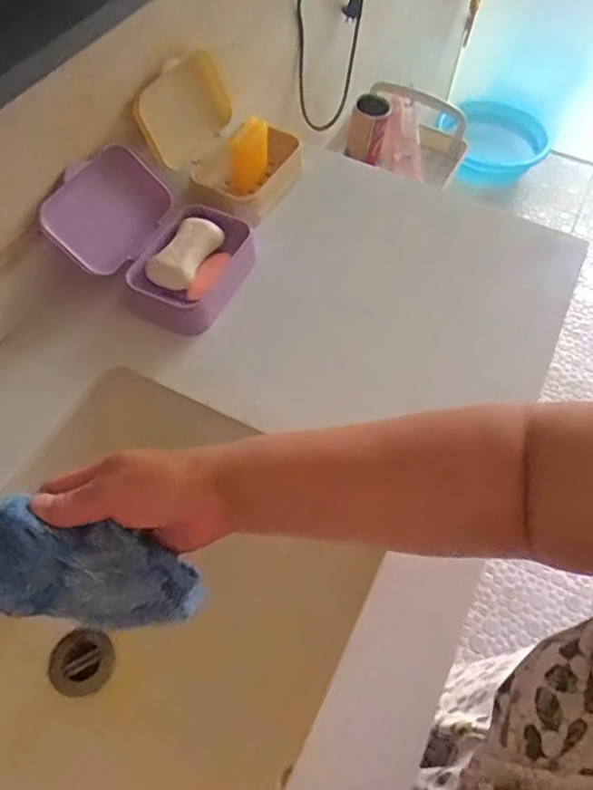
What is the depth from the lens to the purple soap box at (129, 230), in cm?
57.5
